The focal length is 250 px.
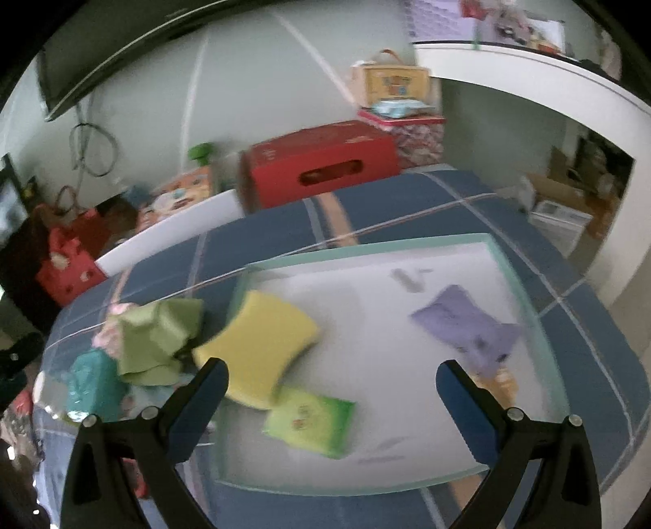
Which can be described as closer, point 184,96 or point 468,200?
point 468,200

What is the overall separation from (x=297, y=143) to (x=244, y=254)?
354 mm

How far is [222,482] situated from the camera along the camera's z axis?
154mm

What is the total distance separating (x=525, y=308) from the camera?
18.6 cm

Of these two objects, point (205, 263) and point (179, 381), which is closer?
point (179, 381)

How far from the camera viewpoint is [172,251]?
0.41 metres

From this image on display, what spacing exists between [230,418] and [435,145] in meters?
0.75

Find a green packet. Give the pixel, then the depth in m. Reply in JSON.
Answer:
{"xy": [311, 421], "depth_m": 0.168}

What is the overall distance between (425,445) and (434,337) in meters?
0.10

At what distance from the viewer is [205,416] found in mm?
78

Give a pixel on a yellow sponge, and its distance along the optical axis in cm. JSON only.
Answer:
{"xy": [265, 346], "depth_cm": 19.7}

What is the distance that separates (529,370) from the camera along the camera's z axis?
0.17 metres

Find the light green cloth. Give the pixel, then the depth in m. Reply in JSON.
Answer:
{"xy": [158, 337], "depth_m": 0.215}

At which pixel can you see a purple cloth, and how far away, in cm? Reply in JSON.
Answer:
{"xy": [468, 328], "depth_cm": 18.4}

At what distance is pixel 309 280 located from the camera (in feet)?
0.95

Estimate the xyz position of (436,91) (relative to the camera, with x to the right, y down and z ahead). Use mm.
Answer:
(318, -584, 525)

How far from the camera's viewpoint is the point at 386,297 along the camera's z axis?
0.26 metres

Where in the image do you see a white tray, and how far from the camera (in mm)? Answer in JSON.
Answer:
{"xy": [366, 260], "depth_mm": 282}

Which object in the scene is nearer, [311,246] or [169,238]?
[311,246]

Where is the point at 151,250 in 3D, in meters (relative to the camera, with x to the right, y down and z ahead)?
(-0.392, -0.080, 0.444)

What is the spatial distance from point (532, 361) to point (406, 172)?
571 mm

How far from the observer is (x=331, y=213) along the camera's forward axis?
1.244 ft
